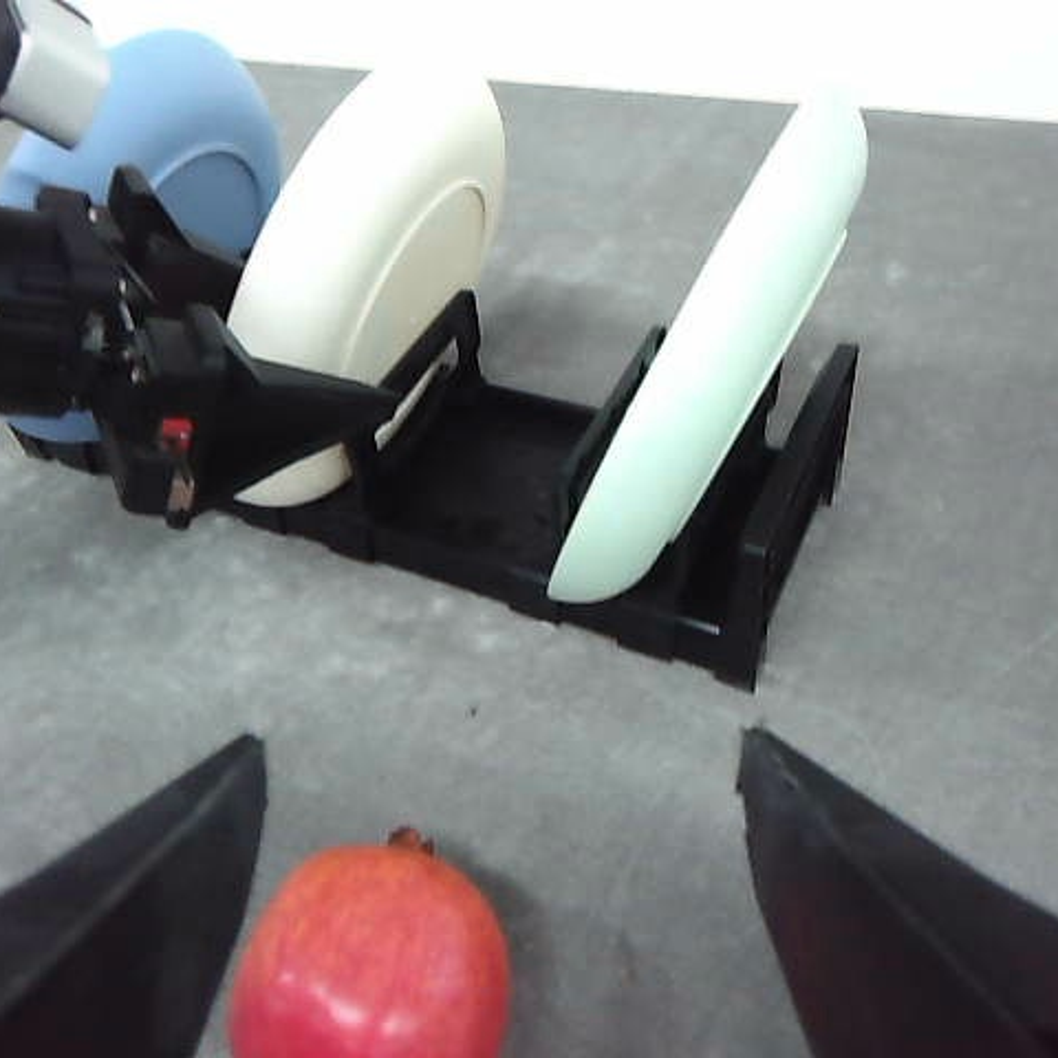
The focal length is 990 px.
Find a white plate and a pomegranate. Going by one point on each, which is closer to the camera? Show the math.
White plate: at (382, 245), depth ≈ 35.7 cm
Pomegranate: at (373, 959), depth ≈ 25.5 cm
Depths: 25.5 < 35.7
Closer to the camera: pomegranate
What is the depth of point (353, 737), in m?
0.388
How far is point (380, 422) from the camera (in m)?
0.382
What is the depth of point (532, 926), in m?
0.329
